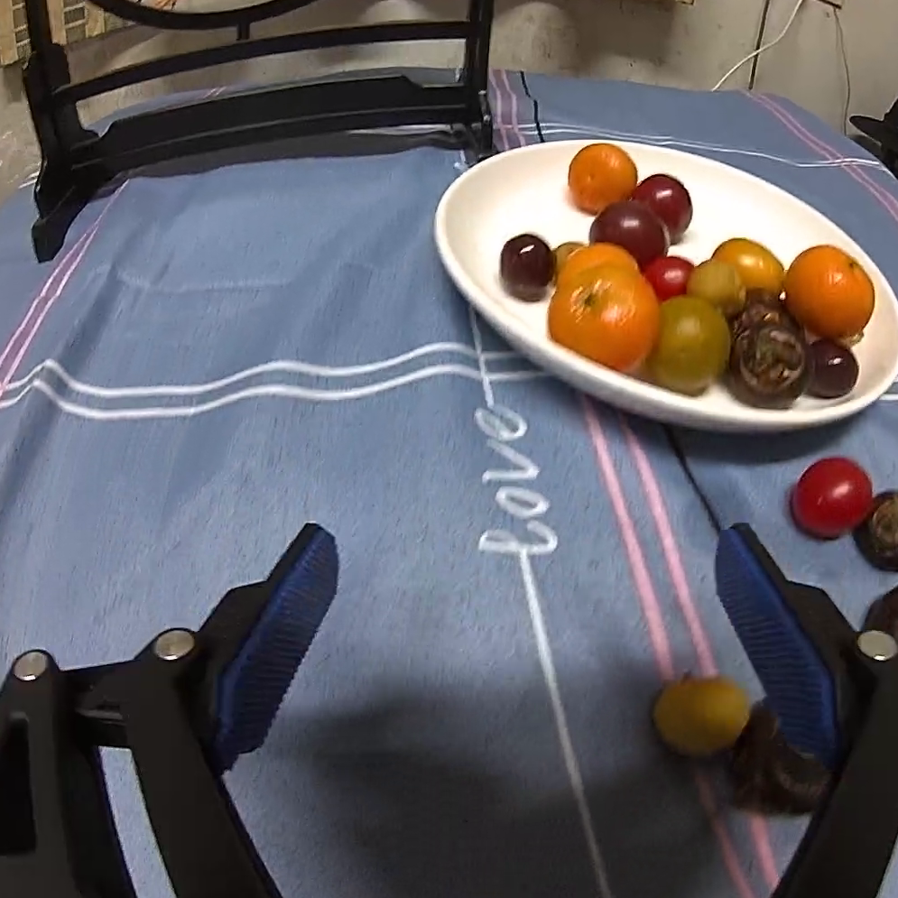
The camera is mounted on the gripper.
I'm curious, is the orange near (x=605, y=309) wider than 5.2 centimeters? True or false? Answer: false
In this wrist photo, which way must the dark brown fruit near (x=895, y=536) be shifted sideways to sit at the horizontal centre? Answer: left
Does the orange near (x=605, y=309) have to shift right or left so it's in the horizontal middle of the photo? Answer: left
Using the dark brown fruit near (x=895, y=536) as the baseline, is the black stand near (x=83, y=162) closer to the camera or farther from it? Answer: farther
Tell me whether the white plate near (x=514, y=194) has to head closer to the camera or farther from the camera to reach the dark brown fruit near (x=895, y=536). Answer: closer
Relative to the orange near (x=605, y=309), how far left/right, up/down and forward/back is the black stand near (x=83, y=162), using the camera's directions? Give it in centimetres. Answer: 37.7 to the left / 15.0 up / 11.3 forward
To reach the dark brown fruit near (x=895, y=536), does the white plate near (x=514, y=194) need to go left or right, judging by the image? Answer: right
